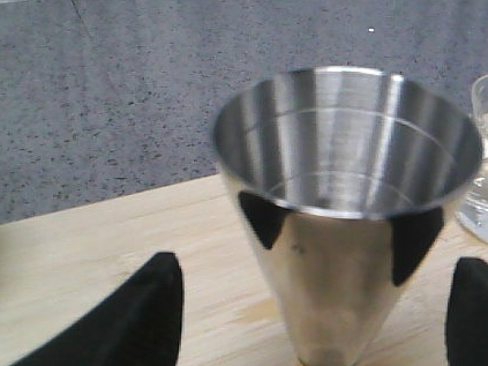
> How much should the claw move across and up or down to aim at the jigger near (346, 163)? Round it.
right: 1 cm / up: 2 cm
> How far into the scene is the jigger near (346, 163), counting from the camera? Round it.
roughly 12 cm
